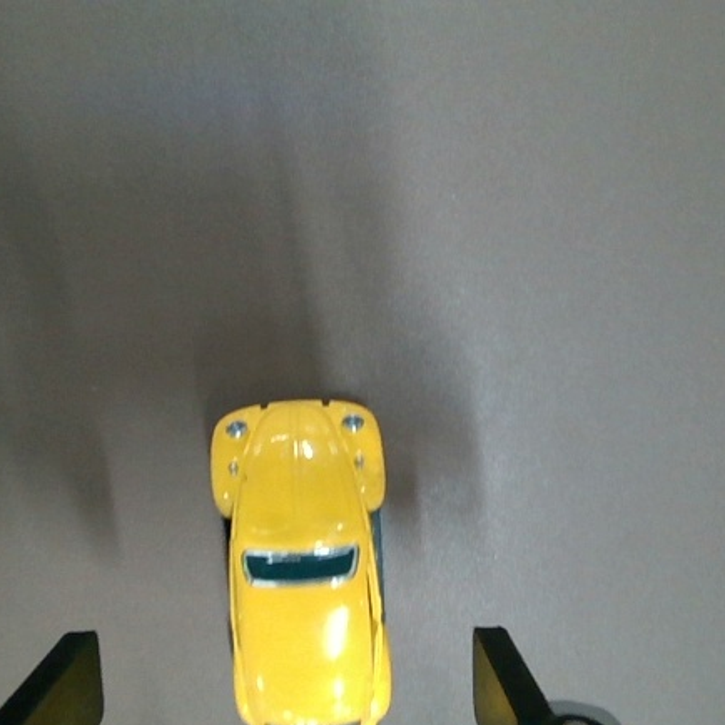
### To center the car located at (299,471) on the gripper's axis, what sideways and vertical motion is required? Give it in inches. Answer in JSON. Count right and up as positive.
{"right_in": 0.1, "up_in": 1.8}

